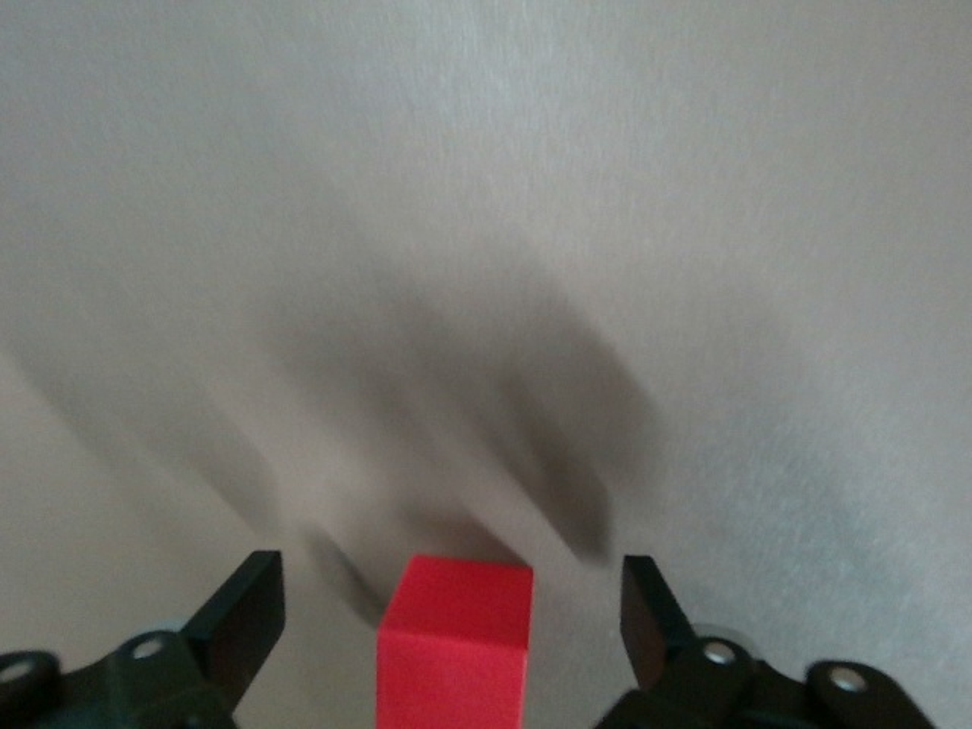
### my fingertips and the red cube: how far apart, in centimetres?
It measures 4.7 cm.

